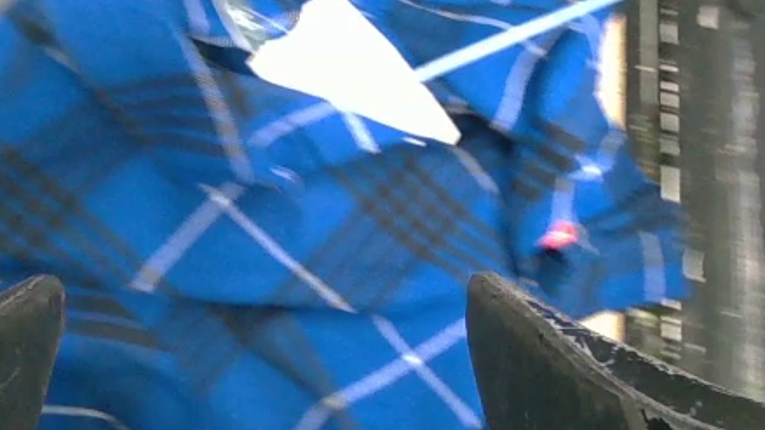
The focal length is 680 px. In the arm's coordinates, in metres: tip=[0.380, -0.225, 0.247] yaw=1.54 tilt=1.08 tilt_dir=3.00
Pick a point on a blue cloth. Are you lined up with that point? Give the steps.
Blue cloth: pixel (264, 272)
Spot straight below the gripper: (207, 316)
Error right in the image ≈ 0.022 m
Error up in the image ≈ 0.018 m
Image right, in the arm's axes = (cos(yaw), sin(yaw)) = (cos(1.54), sin(1.54)) = (0.031, 1.000)
Image up, in the arm's axes = (-sin(yaw), cos(yaw)) = (-1.000, 0.031)
Move = error right × image right + error up × image up = 0.022 × (0.031, 1.000) + 0.018 × (-1.000, 0.031) = (-0.017, 0.023) m
Target = tip + move = (0.380, -0.225) + (-0.017, 0.023) = (0.363, -0.202) m
Distance to move = √((-0.017)² + 0.023²) = 0.029 m
Lined up (within 0.02 m)? 0.029 ≥ 0.02, so no
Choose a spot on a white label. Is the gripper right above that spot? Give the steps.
White label: pixel (333, 58)
Spot straight below the gripper: (207, 316)
Error right in the image ≈ 0.050 m
Error up in the image ≈ 0.111 m
Image right, in the arm's axes = (cos(yaw), sin(yaw)) = (cos(1.54), sin(1.54)) = (0.031, 1.000)
Image up, in the arm's axes = (-sin(yaw), cos(yaw)) = (-1.000, 0.031)
Move = error right × image right + error up × image up = 0.050 × (0.031, 1.000) + 0.111 × (-1.000, 0.031) = (-0.109, 0.053) m
Target = tip + move = (0.380, -0.225) + (-0.109, 0.053) = (0.271, -0.172) m
Distance to move = √((-0.109)² + 0.053²) = 0.121 m
Lined up (within 0.02 m)? 0.121 ≥ 0.02, so no
